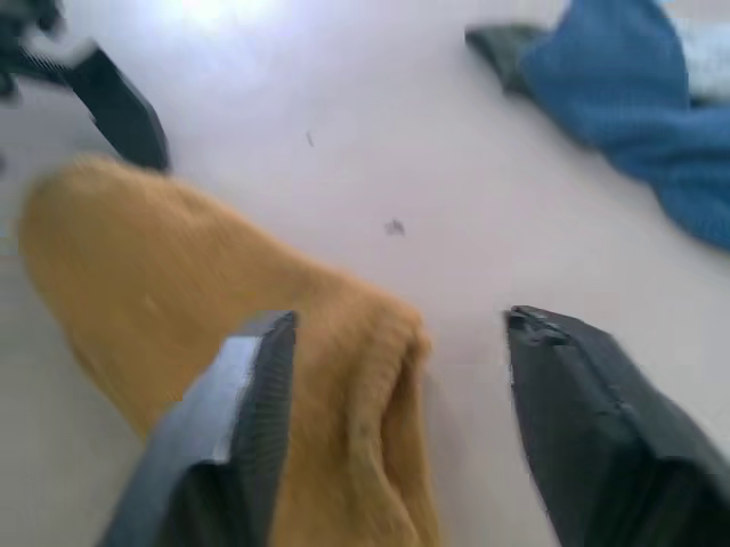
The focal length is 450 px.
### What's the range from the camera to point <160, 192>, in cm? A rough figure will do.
That's 16 centimetres.

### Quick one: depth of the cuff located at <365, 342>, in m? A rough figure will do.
Depth: 0.13 metres.

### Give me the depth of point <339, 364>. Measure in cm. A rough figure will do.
13 centimetres from the camera.

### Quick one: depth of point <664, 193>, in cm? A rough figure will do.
The depth is 23 centimetres.

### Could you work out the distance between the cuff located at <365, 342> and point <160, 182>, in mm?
Roughly 99 millimetres in a straight line.

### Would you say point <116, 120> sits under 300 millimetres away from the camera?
yes

